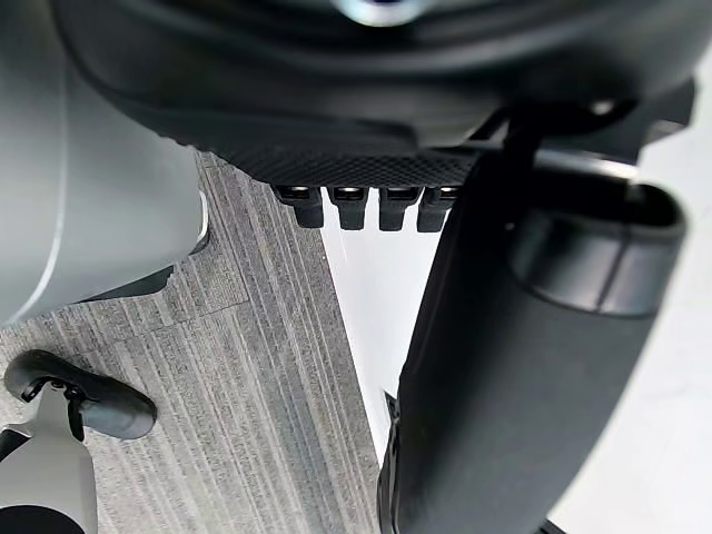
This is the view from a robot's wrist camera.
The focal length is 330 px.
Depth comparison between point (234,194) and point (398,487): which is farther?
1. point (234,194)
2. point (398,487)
1
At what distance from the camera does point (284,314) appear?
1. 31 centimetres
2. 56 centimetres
2
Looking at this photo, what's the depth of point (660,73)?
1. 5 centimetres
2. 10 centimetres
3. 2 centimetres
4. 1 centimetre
1
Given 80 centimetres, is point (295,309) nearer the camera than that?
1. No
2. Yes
2
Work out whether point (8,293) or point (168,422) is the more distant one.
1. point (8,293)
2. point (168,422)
2
